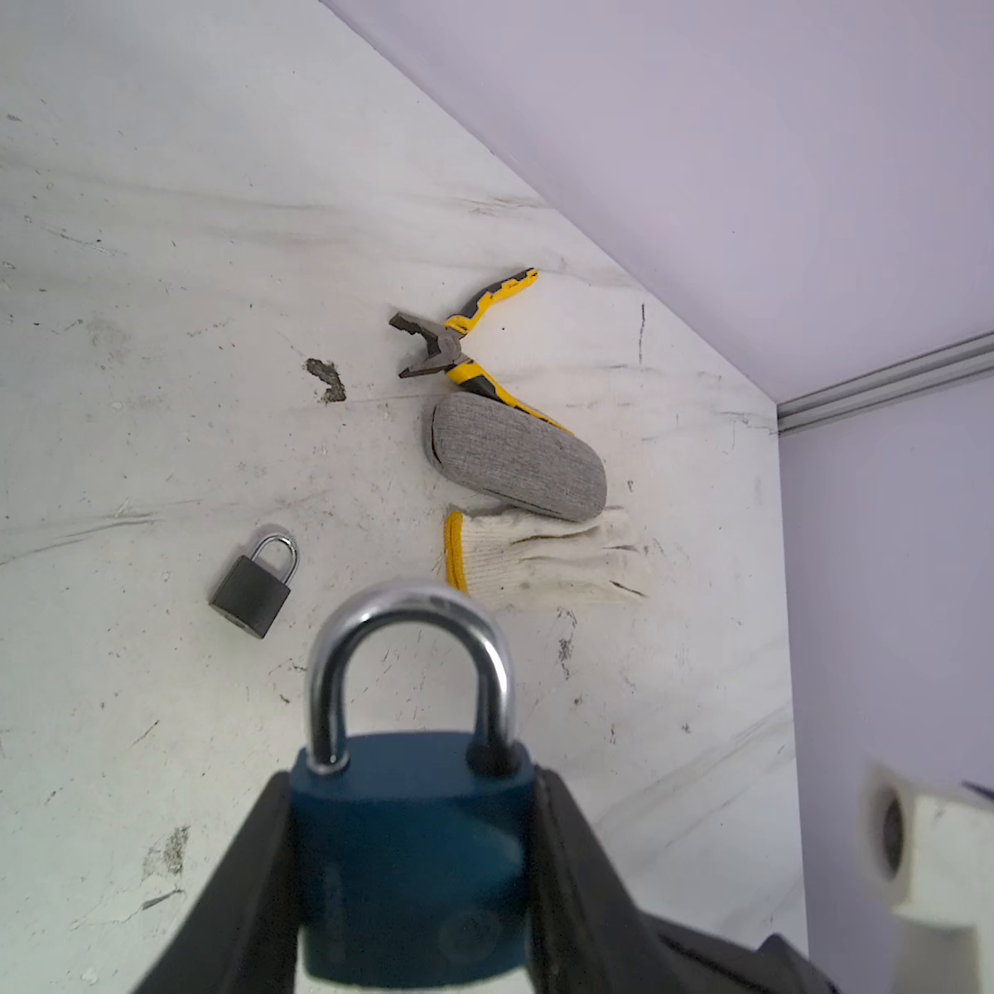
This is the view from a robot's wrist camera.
1. Is pulling the blue padlock to the left in the photo a way to move it away from the lock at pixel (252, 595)?
no
2. If this photo were rotated 90 degrees clockwise, would the glove be above or below the lock?
below
3. Which one could be packed into the other's tight-fitting case, the grey case at pixel (500, 450) or the lock?
the lock
